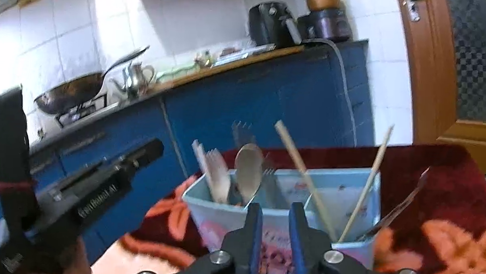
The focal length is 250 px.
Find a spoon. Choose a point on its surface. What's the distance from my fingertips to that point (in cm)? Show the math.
Where the fingertips would meet: pixel (274, 215), depth ≈ 12.9 cm
Spoon: pixel (249, 170), depth ≈ 25.1 cm
Ahead = object depth − fingertip depth = 25.1 − 12.9 = 12.2 cm
Right of the fingertips ≈ -2.5 cm
Down from the fingertips ≈ -1.3 cm
Total distance = √(ahead² + right² + down²) = √(12.2² + (-2.5)² + (-1.3)²) = 12.5 cm
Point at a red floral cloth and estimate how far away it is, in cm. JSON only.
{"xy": [453, 210], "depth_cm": 25.1}
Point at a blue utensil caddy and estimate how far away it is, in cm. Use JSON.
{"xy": [232, 214], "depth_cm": 21.0}
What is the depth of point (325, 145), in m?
1.265
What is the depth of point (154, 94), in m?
0.677
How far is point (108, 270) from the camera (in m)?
0.280
